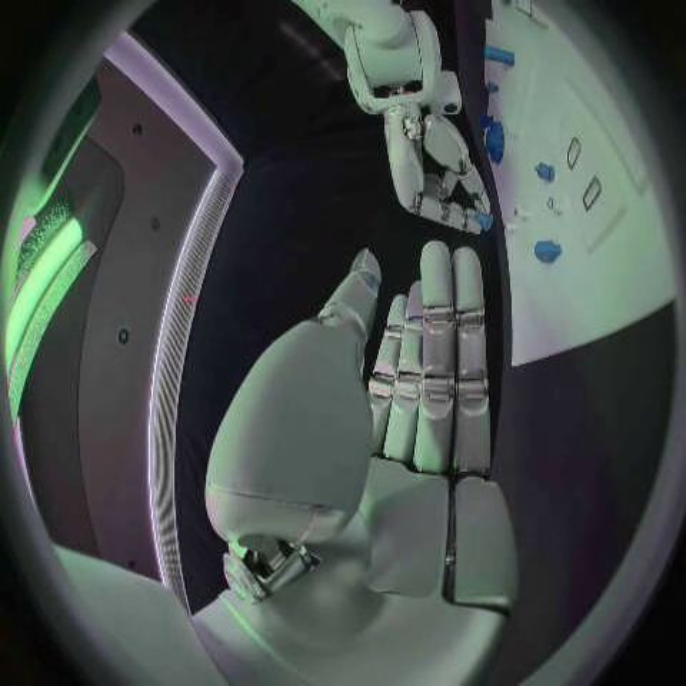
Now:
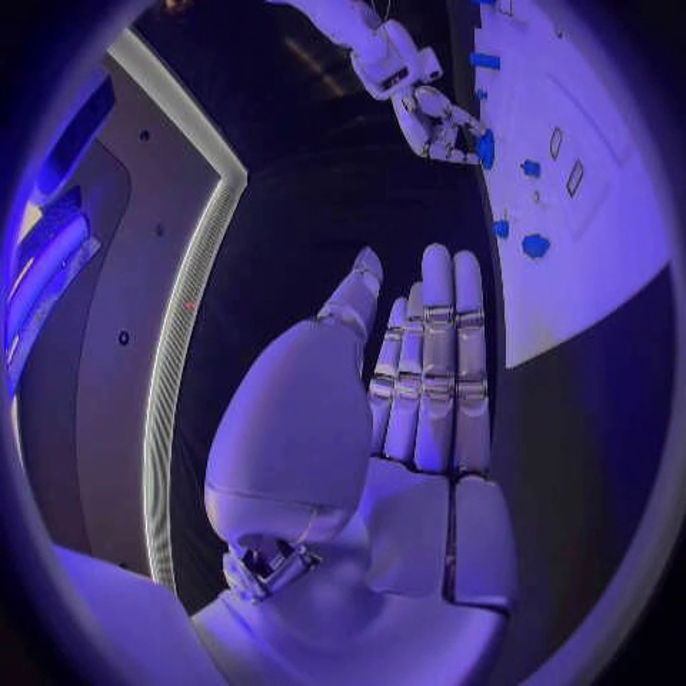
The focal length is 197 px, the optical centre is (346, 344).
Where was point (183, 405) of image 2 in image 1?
[185, 400]
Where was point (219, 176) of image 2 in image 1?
[214, 165]
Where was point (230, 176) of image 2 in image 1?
[226, 164]
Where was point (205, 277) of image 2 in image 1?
[203, 270]
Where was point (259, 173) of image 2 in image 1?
[256, 160]
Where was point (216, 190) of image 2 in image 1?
[212, 180]
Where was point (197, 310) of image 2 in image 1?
[197, 303]
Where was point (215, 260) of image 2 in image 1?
[212, 252]
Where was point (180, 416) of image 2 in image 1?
[183, 412]
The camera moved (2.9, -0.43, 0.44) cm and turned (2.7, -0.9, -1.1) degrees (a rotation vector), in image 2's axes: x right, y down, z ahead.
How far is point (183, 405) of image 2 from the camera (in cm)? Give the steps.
In image 1: (185, 400)
Lens distortion: too large to triangulate
Estimated depth ≈ 108.5 cm
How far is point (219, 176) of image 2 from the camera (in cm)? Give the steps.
In image 1: (214, 165)
Lens distortion: too large to triangulate
Estimated depth ≈ 124.4 cm
